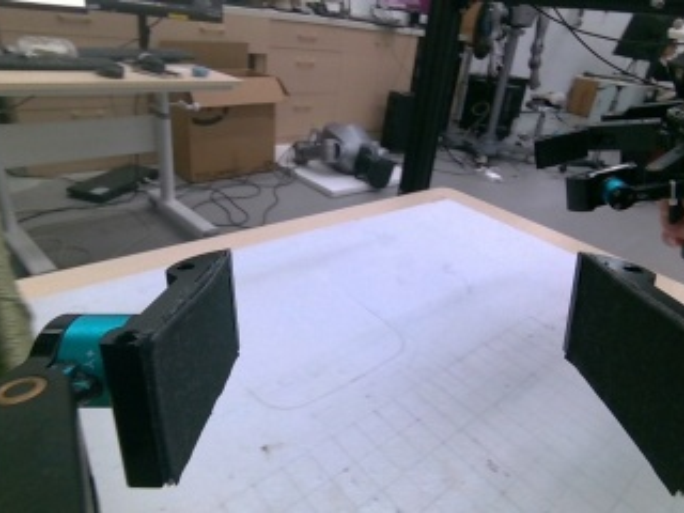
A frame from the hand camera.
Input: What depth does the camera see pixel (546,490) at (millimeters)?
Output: 286 mm.
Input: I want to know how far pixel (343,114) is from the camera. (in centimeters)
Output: 338.1 cm.
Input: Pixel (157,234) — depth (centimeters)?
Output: 195.8 cm.
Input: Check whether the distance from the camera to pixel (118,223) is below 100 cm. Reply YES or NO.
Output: NO.
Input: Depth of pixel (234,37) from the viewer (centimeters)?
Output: 267.0 cm.
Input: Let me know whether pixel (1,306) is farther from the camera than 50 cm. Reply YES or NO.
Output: NO.
